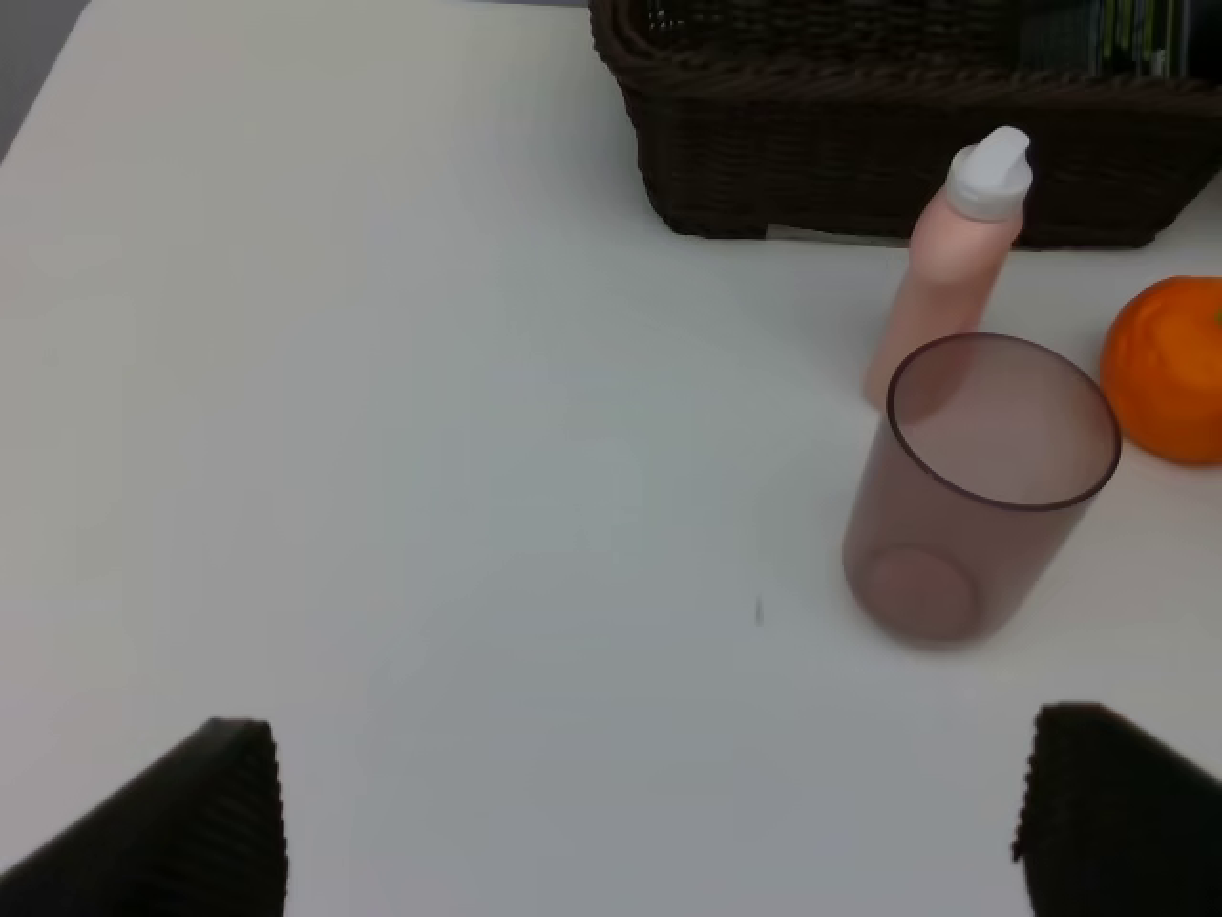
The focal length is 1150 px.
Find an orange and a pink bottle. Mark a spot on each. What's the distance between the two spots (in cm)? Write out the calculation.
Orange: at (1159, 371), depth ≈ 43.5 cm
Pink bottle: at (965, 234), depth ≈ 40.3 cm
Gap across the image ≈ 9.3 cm
Depth gap = 43.5 − 40.3 = 3.2 cm
Total distance = √(gap across the image² + depth gap²) = √(9.3² + 3.2²) = 9.8 cm
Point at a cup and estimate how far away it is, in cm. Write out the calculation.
Location: (995, 449)
Edges: (869, 612), (1053, 353)
Size in pixels = √((1053 − 869)² + (612 − 353)²) = 318 px
Real size ≈ 10.7 cm
Distance from the camera = focal length × real size / size in pixels = 1150 × 10.7 / 318 = 38.7 cm
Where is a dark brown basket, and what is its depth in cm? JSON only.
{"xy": [821, 115], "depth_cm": 45.6}
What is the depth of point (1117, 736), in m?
0.11
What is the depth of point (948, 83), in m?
0.44
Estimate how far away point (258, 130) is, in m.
0.55
